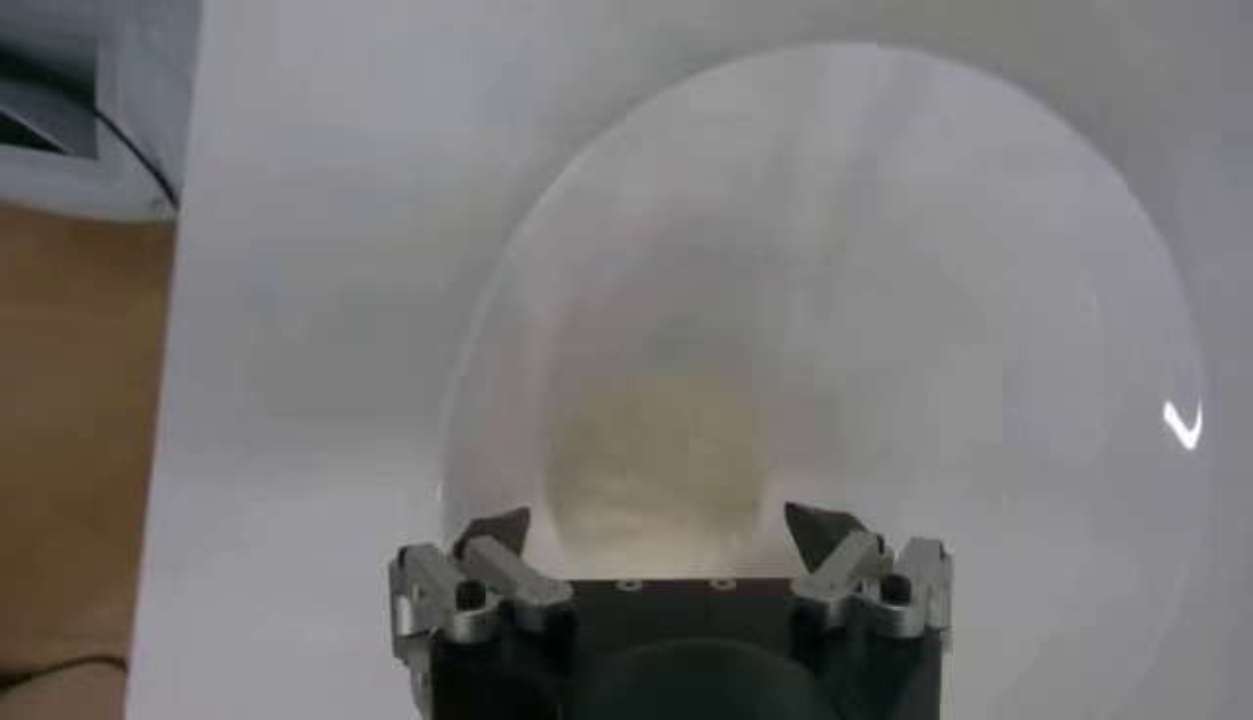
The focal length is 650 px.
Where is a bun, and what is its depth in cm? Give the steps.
Pixel: (658, 454)
Endpoints: (547, 476), (762, 476)
Size in the image = 762 - 547 = 215 px
Real size ≈ 8.5 cm
Distance = focal length · real size / size in the image = 650 · 8.5 / 215 = 25.7 cm
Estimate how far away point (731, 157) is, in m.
0.233
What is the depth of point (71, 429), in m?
0.894
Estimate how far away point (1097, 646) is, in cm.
28.3
